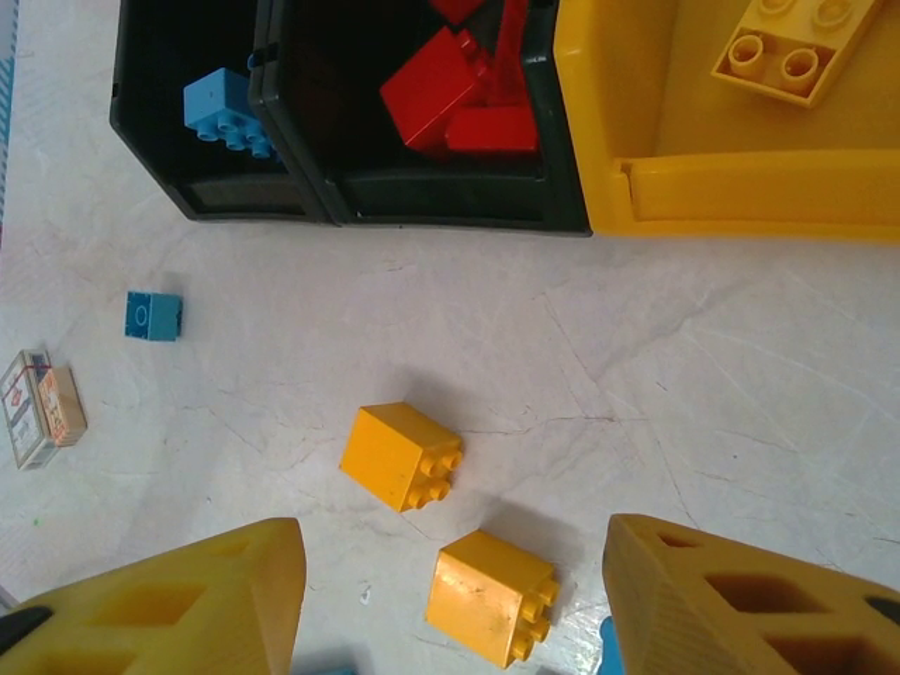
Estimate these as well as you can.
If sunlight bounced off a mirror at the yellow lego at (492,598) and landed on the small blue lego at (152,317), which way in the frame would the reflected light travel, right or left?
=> left
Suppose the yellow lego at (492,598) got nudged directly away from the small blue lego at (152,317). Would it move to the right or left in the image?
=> right
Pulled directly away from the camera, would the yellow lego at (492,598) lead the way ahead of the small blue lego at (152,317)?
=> no
